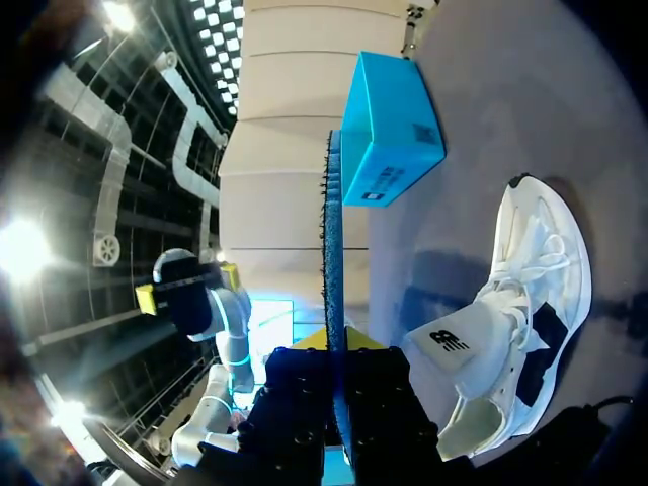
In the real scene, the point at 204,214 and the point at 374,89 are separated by six hundred twenty-eight centimetres, point to point.
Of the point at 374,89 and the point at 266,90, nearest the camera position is the point at 374,89.
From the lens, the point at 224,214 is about one hundred seventy-three centimetres away.
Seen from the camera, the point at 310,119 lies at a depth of one hundred ninety-one centimetres.
